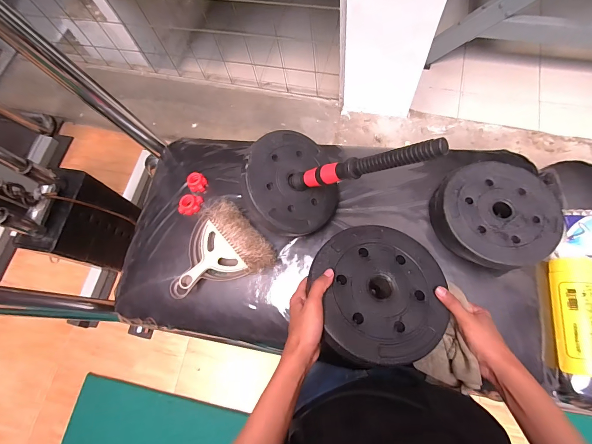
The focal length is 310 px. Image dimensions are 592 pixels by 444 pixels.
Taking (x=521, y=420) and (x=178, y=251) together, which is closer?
(x=521, y=420)

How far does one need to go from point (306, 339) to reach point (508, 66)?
1.911 m

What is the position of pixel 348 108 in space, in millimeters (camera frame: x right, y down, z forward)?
(227, -490, 1344)

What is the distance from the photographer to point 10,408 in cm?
112.8

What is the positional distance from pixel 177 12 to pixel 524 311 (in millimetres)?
2021

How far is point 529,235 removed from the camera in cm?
48.6

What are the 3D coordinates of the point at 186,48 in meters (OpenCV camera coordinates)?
(-0.634, -1.009, 1.806)

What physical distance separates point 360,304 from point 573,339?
1.170 ft

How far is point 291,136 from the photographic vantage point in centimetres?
57.0

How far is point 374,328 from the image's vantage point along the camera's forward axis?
0.398 m

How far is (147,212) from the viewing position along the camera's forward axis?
727 millimetres

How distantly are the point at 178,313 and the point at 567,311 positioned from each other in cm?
69.1

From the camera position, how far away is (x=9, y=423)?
1.117 meters

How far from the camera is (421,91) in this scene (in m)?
1.711

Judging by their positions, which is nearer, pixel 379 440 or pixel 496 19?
pixel 379 440

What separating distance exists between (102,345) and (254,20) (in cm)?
157.2

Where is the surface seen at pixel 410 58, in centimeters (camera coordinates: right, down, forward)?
(39.1, -55.6, 105.9)

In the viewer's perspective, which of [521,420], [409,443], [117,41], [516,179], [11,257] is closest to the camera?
[409,443]

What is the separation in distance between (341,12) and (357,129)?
450mm

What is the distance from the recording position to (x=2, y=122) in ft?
5.041

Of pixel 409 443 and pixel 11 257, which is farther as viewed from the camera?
pixel 11 257

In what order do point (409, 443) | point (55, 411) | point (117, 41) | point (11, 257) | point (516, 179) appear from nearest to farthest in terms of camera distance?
point (409, 443), point (516, 179), point (55, 411), point (11, 257), point (117, 41)

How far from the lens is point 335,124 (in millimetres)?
1391
